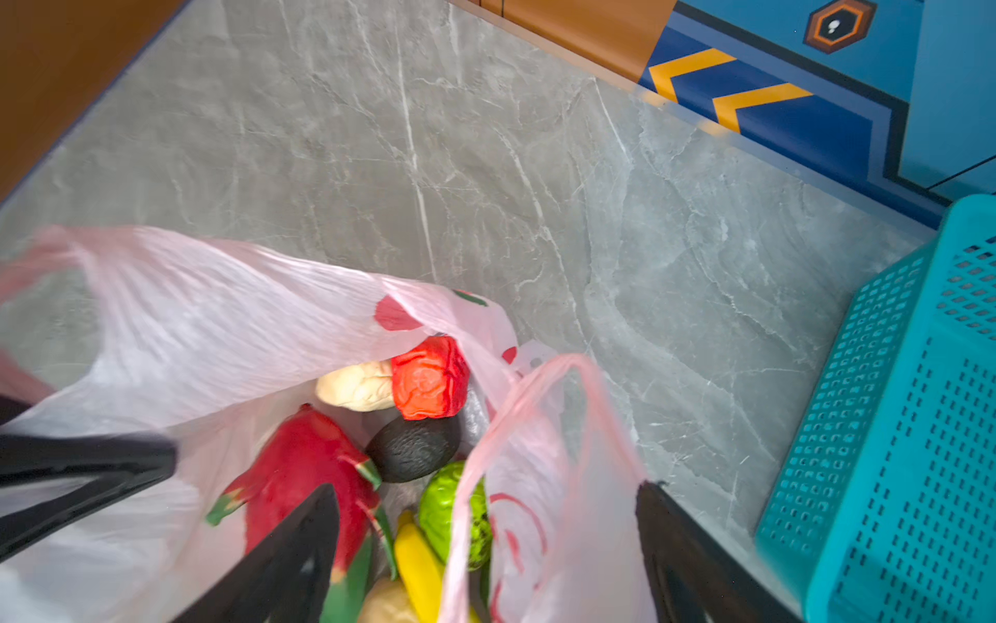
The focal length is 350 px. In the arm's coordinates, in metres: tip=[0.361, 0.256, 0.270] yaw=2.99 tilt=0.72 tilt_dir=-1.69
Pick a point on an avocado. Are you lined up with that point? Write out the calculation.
Avocado: at (413, 446)
Where the gripper would land if lowered vertically: (492, 425)
Error right in the picture ≈ -0.066 m
Error up in the picture ≈ -0.012 m
Picture right, in the arm's axes = (cos(yaw), sin(yaw)) = (cos(2.99), sin(2.99)) = (-0.989, 0.151)
Picture up, in the arm's axes = (-sin(yaw), cos(yaw)) = (-0.151, -0.989)
Move = error right × picture right + error up × picture up = -0.066 × (-0.989, 0.151) + (-0.012) × (-0.151, -0.989) = (0.067, 0.002) m
Target = tip + move = (0.361, 0.256) + (0.067, 0.002) = (0.428, 0.258) m
Distance to move = √(0.067² + 0.002²) = 0.067 m
Lined up (within 0.02 m)? 0.067 ≥ 0.02, so no
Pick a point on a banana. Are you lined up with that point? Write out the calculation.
Banana: at (420, 567)
Where the gripper would land if lowered vertically: (492, 425)
Error right in the picture ≈ -0.057 m
Error up in the picture ≈ -0.094 m
Picture right, in the arm's axes = (cos(yaw), sin(yaw)) = (cos(2.99), sin(2.99)) = (-0.989, 0.151)
Picture up, in the arm's axes = (-sin(yaw), cos(yaw)) = (-0.151, -0.989)
Move = error right × picture right + error up × picture up = -0.057 × (-0.989, 0.151) + (-0.094) × (-0.151, -0.989) = (0.071, 0.084) m
Target = tip + move = (0.361, 0.256) + (0.071, 0.084) = (0.432, 0.340) m
Distance to move = √(0.071² + 0.084²) = 0.110 m
Lined up (within 0.02 m)? 0.110 ≥ 0.02, so no
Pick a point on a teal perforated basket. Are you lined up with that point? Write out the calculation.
Teal perforated basket: at (876, 530)
Where the gripper would land if lowered vertically: (492, 425)
Error right in the picture ≈ 0.344 m
Error up in the picture ≈ -0.086 m
Picture right, in the arm's axes = (cos(yaw), sin(yaw)) = (cos(2.99), sin(2.99)) = (-0.989, 0.151)
Picture up, in the arm's axes = (-sin(yaw), cos(yaw)) = (-0.151, -0.989)
Move = error right × picture right + error up × picture up = 0.344 × (-0.989, 0.151) + (-0.086) × (-0.151, -0.989) = (-0.327, 0.137) m
Target = tip + move = (0.361, 0.256) + (-0.327, 0.137) = (0.034, 0.393) m
Distance to move = √((-0.327)² + 0.137²) = 0.355 m
Lined up (within 0.02 m)? 0.355 ≥ 0.02, so no
